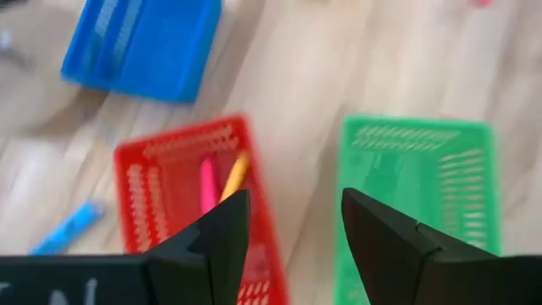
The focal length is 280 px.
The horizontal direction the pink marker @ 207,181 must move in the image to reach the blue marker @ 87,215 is left.
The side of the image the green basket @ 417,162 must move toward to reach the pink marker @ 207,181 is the left.
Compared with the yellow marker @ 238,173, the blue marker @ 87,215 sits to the left in the photo.
